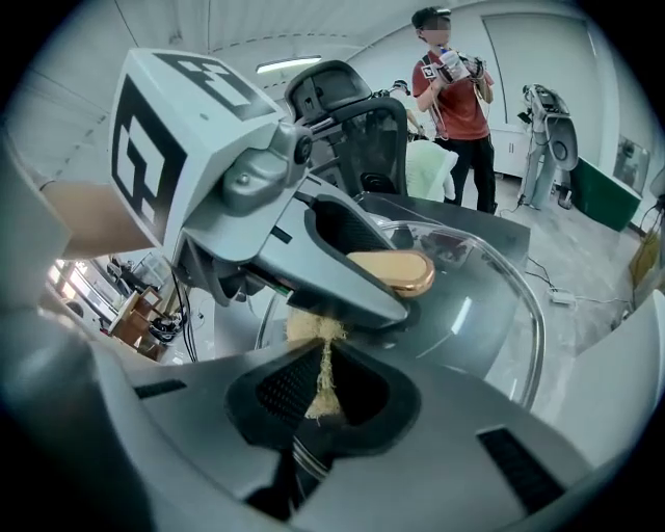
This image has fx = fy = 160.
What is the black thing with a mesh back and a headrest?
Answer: It is an office chair.
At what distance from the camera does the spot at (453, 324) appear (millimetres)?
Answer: 119 mm
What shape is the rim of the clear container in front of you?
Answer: Rounded and curved.
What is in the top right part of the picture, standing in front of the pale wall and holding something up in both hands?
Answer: It is a person in a red shirt, dark trousers and a dark cap.
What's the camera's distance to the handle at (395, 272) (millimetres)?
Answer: 114 mm
